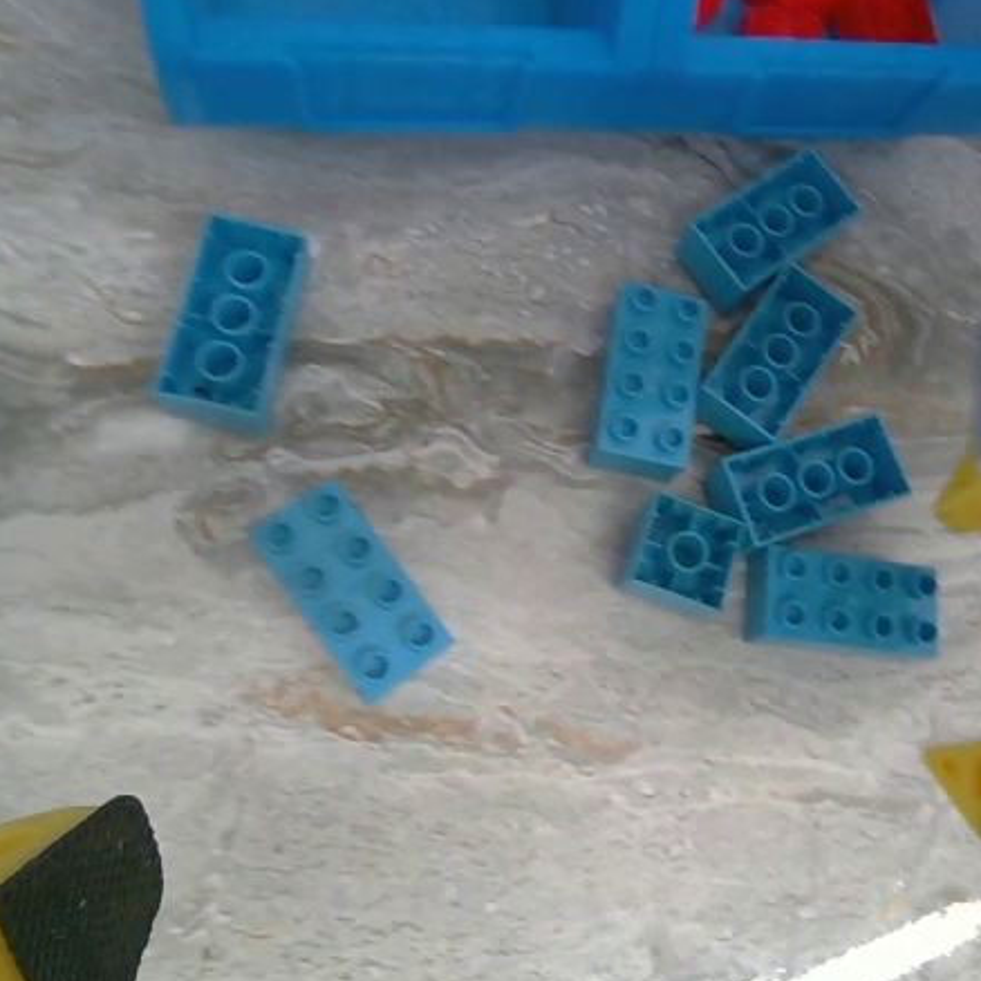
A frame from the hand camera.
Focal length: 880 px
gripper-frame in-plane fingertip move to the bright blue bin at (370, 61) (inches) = 2.5 to the left, then 3.4 up
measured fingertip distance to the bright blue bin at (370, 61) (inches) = 10.2
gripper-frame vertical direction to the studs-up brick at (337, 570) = down
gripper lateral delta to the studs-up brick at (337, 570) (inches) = 2.8 to the left
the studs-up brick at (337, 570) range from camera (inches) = 10.4
